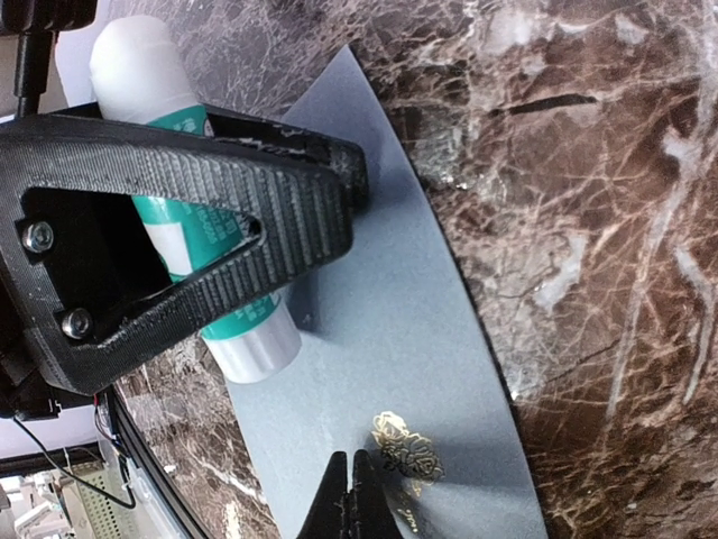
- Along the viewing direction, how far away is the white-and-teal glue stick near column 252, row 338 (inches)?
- 3.4 in
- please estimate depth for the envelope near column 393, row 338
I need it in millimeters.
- 88 mm
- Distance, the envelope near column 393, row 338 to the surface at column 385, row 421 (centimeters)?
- 2.2 cm
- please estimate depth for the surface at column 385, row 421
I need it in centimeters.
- 9.1 cm
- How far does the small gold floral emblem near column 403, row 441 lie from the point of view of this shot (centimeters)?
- 8.7 cm
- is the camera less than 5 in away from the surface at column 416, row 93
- yes
